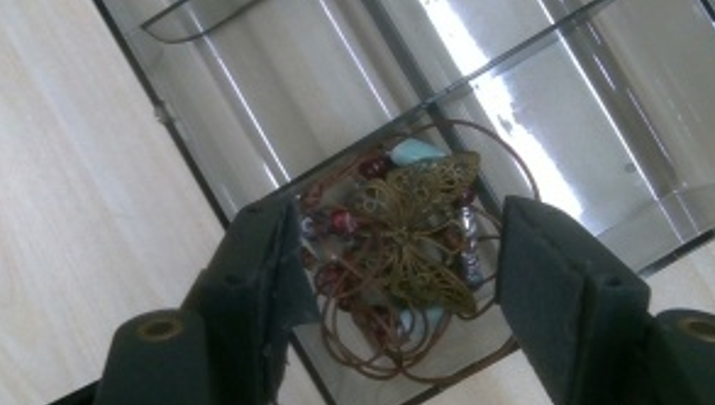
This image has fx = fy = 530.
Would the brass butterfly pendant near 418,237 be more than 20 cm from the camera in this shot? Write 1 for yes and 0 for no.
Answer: 0
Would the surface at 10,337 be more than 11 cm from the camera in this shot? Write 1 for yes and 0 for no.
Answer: 1
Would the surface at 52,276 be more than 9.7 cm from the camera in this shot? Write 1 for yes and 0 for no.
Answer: 1
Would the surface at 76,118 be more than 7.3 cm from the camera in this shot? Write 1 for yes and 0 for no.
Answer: 1
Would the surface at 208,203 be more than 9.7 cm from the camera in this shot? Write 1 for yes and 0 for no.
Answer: 1
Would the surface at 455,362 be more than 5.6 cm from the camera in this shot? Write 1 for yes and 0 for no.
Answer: 1
